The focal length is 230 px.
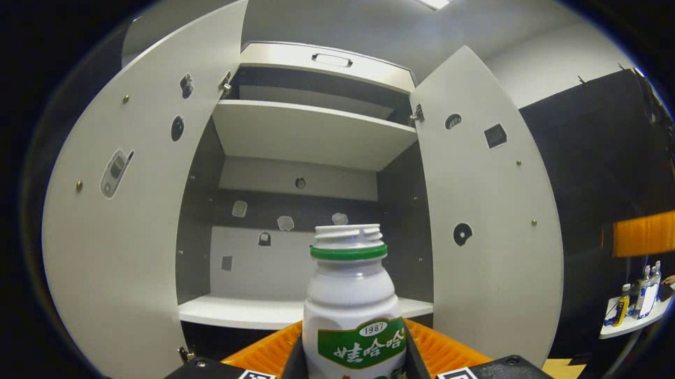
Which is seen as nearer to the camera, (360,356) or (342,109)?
(360,356)

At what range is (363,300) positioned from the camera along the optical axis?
8.5 cm

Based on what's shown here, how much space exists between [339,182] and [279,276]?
0.619 feet

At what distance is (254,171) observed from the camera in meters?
0.325

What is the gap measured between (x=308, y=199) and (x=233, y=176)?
125mm

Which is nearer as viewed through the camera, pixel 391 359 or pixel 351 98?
pixel 391 359

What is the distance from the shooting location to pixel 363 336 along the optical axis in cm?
7.7

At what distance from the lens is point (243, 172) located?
0.320m

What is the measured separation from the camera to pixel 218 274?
274 millimetres

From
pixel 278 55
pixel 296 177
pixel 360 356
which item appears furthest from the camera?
pixel 296 177

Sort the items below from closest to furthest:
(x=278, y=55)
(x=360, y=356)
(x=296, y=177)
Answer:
(x=360, y=356) < (x=278, y=55) < (x=296, y=177)

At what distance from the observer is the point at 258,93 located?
303 millimetres

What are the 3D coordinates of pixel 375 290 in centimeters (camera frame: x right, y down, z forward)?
(1.6, 5.1, 8.9)

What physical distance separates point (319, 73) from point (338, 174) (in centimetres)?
18.1

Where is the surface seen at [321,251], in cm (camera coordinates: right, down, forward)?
(-0.7, 3.1, 9.6)

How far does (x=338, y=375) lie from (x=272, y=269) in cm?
24.8

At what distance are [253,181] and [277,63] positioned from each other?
0.199 m

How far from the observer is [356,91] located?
0.305 m

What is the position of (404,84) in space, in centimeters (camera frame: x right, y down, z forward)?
(9.7, -18.6, 29.6)

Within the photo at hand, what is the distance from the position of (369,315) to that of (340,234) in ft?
0.143

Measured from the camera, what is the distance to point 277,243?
0.312 meters

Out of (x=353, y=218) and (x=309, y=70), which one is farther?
(x=353, y=218)

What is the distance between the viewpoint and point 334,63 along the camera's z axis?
27.0 centimetres
